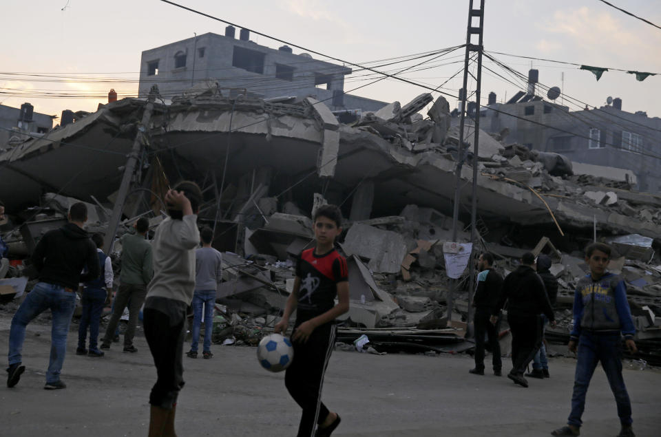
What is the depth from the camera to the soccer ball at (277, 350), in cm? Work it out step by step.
Opposite edges: (275, 333), (275, 372)
True size across the line of sight ≈ 23.9 cm
Apparent size = 372 - 333 = 39 px
Focal length ≈ 640 px
Depth = focal length × true size / apparent size = 640 × 23.9 / 39 = 392.2 cm
